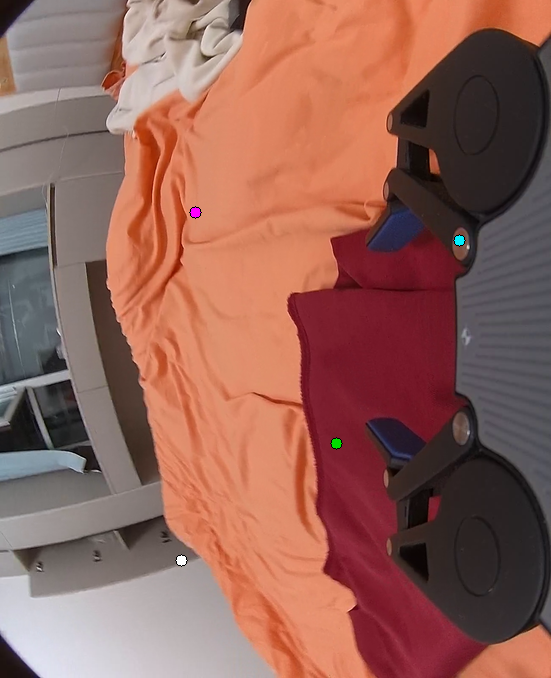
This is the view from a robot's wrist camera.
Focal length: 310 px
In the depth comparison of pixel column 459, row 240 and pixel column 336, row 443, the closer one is pixel column 459, row 240.
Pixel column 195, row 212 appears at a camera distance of 47.2 centimeters.
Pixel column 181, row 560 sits 163.4 centimeters from the camera.
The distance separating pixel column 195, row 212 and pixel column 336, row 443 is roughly 41.2 centimeters.
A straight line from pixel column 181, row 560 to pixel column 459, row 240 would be 235.5 centimeters long.
